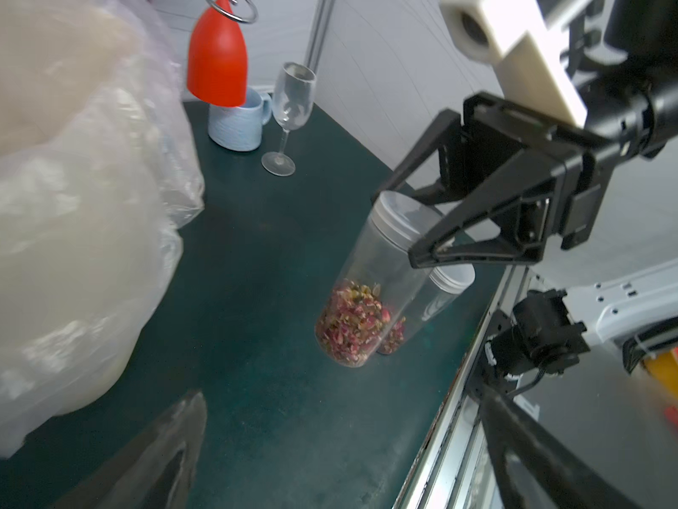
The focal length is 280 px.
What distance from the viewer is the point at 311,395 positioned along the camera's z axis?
353mm

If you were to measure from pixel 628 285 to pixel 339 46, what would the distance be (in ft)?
2.571

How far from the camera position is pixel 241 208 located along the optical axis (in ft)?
1.581

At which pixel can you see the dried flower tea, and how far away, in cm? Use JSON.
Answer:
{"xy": [354, 318], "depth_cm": 20.6}

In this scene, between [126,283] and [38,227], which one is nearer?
[38,227]

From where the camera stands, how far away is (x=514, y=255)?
0.163m

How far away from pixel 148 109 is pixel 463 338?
19.92 inches

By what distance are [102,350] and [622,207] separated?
2.640ft

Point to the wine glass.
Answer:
(292, 98)

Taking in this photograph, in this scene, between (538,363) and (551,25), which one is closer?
(551,25)

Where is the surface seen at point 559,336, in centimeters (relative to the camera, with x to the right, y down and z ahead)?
(28.8, 9.9, 37.2)

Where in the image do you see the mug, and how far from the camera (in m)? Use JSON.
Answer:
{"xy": [236, 128], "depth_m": 0.525}

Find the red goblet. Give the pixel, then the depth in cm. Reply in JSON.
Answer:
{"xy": [216, 57], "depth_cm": 36.5}

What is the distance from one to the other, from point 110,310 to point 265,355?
0.237m

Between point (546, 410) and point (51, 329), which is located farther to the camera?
point (546, 410)

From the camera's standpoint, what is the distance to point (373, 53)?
0.709 metres

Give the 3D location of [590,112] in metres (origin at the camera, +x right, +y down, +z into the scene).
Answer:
(0.149, -0.079, 0.164)

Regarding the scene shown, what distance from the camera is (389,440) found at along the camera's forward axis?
13.97 inches

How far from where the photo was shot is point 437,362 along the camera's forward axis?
44.5 centimetres

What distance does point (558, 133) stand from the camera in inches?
6.18

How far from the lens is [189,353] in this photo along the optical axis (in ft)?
1.094
